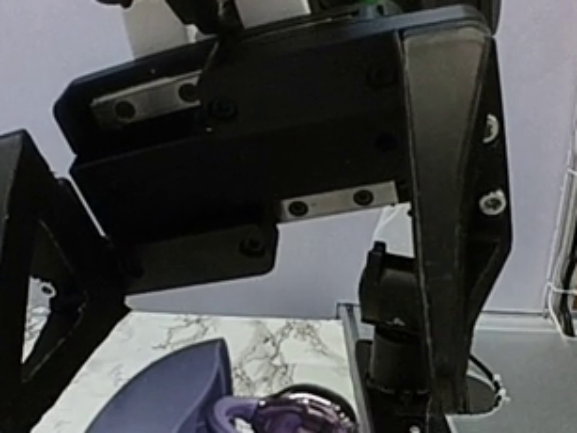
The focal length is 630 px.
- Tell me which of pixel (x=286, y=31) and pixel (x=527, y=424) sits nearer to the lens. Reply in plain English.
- Looking at pixel (x=286, y=31) and pixel (x=527, y=424), the camera sits closer to pixel (x=286, y=31).
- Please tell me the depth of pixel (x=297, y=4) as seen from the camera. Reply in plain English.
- In this image, the depth of pixel (x=297, y=4) is roughly 0.163 metres.
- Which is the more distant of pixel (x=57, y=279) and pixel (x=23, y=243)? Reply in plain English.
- Ranking pixel (x=57, y=279) and pixel (x=23, y=243) by depth, the farther comes out as pixel (x=57, y=279).
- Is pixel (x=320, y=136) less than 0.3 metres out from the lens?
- yes
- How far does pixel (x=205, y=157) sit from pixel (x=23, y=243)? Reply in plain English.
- Going straight from pixel (x=23, y=243) to pixel (x=205, y=157) covers 0.055 metres.
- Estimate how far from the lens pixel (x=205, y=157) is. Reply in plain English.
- The camera sees pixel (x=205, y=157) at a depth of 0.175 metres.
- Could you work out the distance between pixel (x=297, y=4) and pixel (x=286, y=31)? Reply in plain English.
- Measured point to point, pixel (x=297, y=4) and pixel (x=286, y=31) are 0.011 metres apart.
